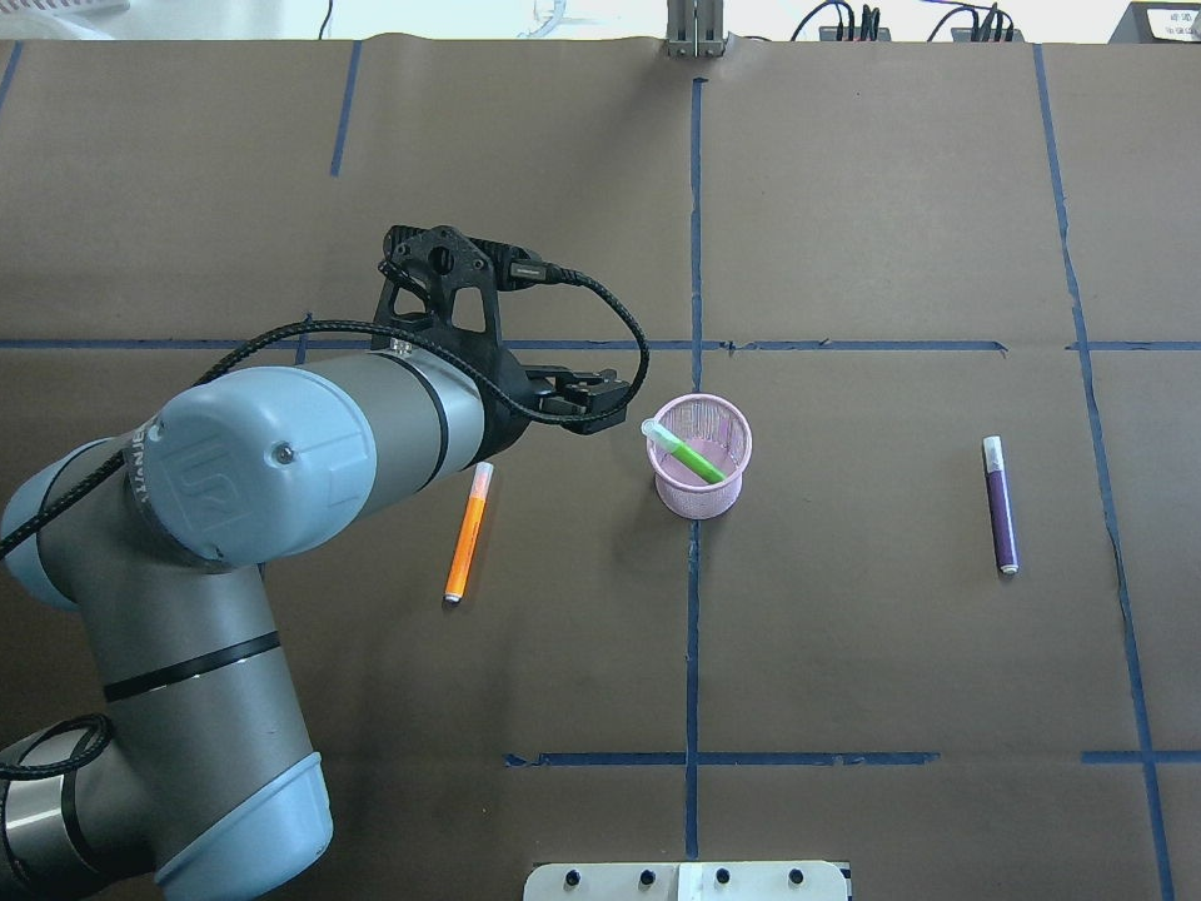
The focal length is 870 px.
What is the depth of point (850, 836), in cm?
73.5
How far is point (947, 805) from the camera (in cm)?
74.3
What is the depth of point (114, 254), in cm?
93.0
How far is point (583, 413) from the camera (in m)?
0.535
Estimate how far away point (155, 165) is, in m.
0.973
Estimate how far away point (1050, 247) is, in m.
0.940
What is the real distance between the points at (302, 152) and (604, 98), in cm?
34.4
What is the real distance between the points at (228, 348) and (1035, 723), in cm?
85.9
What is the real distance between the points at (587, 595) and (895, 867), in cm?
35.2
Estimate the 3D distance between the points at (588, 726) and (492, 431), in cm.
37.5
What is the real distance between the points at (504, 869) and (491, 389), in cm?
45.8
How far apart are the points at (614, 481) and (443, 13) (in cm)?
76.5
